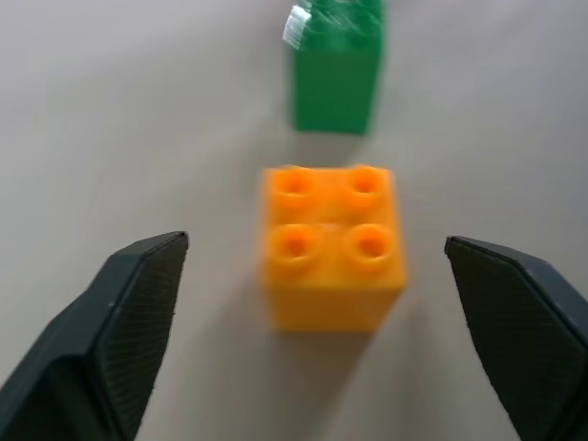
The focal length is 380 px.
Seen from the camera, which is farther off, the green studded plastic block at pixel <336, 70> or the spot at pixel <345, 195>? green studded plastic block at pixel <336, 70>
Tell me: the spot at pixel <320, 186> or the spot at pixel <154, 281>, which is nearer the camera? spot at pixel <154, 281>
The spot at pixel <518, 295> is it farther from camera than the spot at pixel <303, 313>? no
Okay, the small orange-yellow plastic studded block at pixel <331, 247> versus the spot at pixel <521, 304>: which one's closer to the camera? spot at pixel <521, 304>
